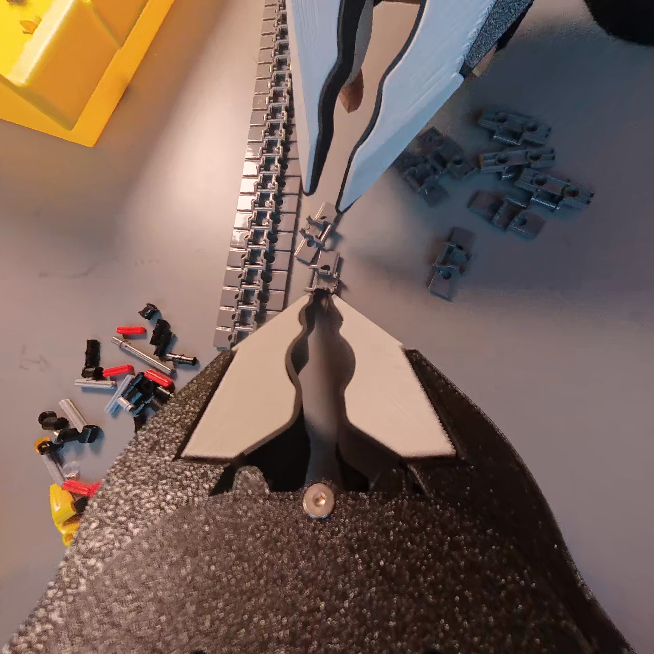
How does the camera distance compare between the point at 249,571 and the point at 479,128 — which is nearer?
the point at 249,571

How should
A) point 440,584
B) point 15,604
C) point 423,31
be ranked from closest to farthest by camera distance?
point 440,584 < point 423,31 < point 15,604

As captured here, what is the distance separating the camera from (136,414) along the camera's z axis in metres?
0.154

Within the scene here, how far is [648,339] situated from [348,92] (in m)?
0.197

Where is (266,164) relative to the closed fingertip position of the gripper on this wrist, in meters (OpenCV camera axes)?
(-0.038, -0.088, 0.020)

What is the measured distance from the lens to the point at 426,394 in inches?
3.15

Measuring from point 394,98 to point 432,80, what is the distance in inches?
0.52

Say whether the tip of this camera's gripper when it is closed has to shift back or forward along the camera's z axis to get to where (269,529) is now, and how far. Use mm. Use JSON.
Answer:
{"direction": "back", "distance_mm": 105}

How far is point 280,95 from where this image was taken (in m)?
0.181

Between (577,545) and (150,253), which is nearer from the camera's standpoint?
(577,545)

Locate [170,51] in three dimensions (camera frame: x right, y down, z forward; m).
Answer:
(-0.113, -0.200, 0.199)

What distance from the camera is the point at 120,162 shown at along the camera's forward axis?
18.9cm

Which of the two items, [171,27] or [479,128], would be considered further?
[171,27]

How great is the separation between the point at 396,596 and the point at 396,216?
0.527 feet

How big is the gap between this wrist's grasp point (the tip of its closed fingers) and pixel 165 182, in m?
0.138

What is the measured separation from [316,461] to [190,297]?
11.9 cm

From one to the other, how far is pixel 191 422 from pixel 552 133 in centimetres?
22.8

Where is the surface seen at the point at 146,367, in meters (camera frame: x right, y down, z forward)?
(-0.106, 0.024, 0.162)

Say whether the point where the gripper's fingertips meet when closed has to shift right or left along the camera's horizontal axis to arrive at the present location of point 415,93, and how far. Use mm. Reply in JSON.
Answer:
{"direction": "right", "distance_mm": 31}

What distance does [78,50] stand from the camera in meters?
0.153

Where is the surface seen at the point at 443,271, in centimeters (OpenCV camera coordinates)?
(6.3, -3.0, 14.8)

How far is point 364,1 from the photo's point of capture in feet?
0.327

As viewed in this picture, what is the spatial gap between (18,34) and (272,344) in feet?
1.113

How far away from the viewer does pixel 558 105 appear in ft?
0.517

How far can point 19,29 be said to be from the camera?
214mm

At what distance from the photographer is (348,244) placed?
16.0 centimetres

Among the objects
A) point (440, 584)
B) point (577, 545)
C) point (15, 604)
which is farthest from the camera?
point (15, 604)
